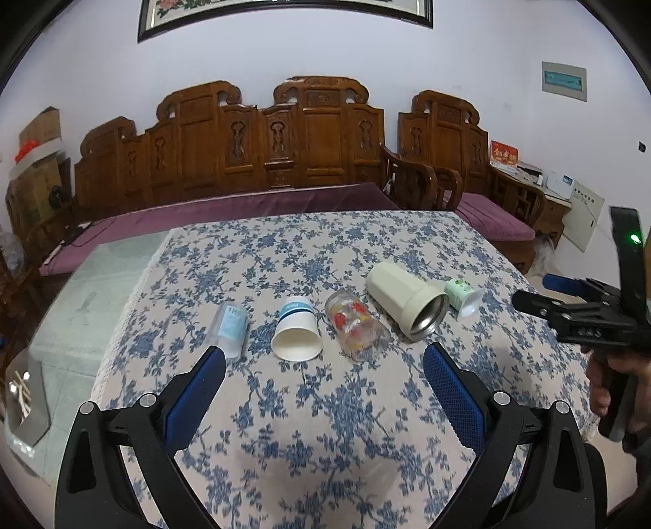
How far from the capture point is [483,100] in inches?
45.25

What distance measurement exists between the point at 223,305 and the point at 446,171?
3.176 ft

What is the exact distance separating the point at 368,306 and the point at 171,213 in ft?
3.74

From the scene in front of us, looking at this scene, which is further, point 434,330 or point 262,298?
point 262,298

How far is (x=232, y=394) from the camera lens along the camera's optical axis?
0.30 metres

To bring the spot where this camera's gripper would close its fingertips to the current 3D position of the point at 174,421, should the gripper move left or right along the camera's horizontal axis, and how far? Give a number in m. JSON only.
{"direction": "left", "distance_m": 0.049}

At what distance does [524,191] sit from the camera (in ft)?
3.53

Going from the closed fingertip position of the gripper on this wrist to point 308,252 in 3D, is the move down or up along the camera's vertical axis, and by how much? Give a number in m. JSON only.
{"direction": "up", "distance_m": 0.091}

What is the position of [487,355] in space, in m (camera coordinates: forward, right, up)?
(0.350, 0.280, -0.135)

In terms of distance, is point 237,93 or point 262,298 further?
point 237,93

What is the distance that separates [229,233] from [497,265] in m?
0.75

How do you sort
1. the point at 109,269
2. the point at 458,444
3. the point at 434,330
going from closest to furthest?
the point at 458,444 < the point at 434,330 < the point at 109,269

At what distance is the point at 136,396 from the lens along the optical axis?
0.27 meters

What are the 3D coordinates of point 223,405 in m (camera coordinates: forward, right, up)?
(0.288, -0.138, -0.174)

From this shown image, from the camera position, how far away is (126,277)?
500 millimetres

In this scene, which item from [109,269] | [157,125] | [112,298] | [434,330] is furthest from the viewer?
[157,125]

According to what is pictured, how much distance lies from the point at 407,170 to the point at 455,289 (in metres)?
0.79

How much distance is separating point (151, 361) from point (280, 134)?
1249 millimetres

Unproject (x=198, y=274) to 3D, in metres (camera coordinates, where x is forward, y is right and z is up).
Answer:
(0.509, -0.282, 0.004)

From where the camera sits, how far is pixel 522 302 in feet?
0.55

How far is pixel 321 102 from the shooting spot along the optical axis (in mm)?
1131

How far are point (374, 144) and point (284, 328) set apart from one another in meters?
1.29

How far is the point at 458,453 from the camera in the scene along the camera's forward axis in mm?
229

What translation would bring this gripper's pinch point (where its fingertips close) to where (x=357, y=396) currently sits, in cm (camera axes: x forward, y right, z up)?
(17.9, 4.4, -12.8)

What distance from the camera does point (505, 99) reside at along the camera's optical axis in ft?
3.69

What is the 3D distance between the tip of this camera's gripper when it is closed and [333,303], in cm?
25.6

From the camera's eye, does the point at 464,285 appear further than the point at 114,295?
No
